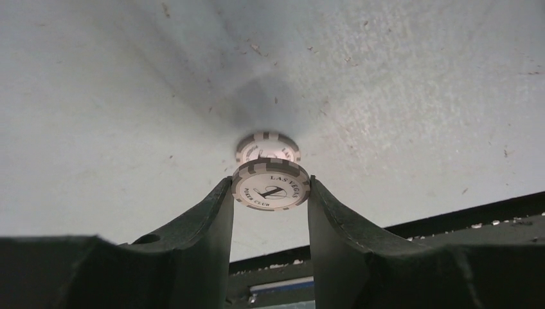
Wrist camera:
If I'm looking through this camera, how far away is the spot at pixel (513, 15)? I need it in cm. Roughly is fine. 11 cm
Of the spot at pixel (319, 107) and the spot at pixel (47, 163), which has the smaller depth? The spot at pixel (319, 107)
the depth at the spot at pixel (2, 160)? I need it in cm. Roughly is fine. 18 cm
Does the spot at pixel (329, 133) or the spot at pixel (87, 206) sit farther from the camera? The spot at pixel (87, 206)
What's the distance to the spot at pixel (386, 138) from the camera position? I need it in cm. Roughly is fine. 16 cm
